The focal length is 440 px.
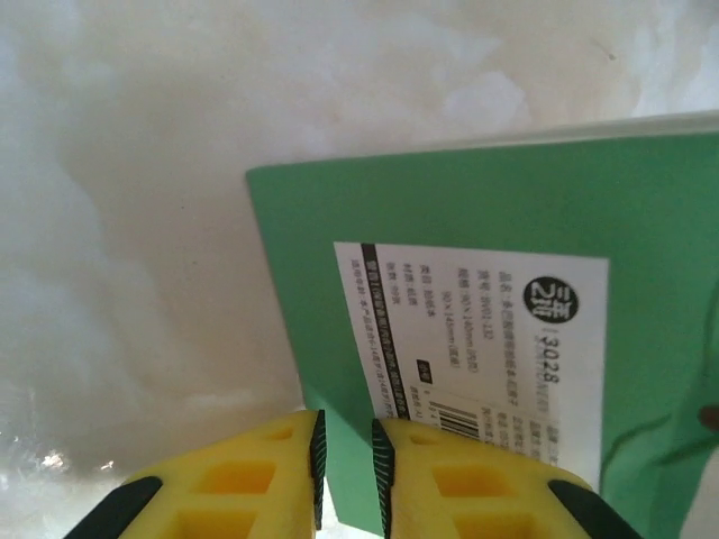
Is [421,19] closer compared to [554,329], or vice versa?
[554,329]

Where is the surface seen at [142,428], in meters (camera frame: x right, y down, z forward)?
(-0.041, 0.030, 0.085)

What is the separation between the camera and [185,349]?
85mm

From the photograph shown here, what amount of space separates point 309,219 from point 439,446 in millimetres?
45

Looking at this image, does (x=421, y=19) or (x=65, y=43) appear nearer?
(x=65, y=43)

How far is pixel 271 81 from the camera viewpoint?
0.256 ft

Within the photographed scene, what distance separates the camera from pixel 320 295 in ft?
0.270

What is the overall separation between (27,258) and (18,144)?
1.8 cm

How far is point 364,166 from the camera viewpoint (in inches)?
2.69

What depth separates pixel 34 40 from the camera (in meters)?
0.063

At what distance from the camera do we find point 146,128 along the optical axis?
72mm

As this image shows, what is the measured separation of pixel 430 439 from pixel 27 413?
7.0 cm

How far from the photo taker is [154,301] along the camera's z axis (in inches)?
3.14

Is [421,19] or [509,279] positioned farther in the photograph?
[421,19]

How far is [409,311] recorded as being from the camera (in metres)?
0.073

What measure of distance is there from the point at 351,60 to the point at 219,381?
6.8cm

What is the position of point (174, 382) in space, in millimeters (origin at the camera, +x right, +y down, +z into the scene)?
(-34, 21, 85)
